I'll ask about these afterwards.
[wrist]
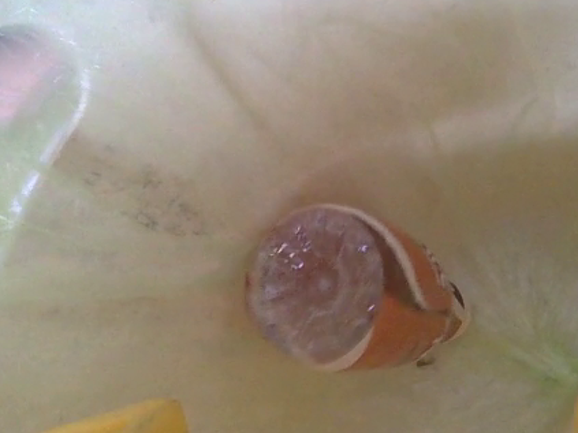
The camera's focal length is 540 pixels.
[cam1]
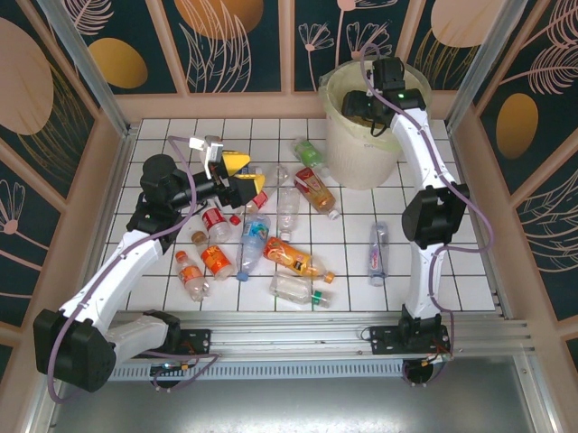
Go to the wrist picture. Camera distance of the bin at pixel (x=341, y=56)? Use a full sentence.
The distance from the camera to the bin at pixel (x=341, y=56) comes out to 16.2 cm.

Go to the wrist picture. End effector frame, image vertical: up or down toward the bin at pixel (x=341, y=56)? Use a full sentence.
To line up on the bin at pixel (x=341, y=56), the camera view shows the gripper should go up.

